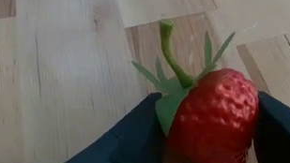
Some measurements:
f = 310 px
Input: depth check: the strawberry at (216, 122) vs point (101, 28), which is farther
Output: Point (101, 28) is further away.
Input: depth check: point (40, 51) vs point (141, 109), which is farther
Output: Point (40, 51) is further away.
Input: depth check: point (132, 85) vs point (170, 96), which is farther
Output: Point (132, 85) is further away.
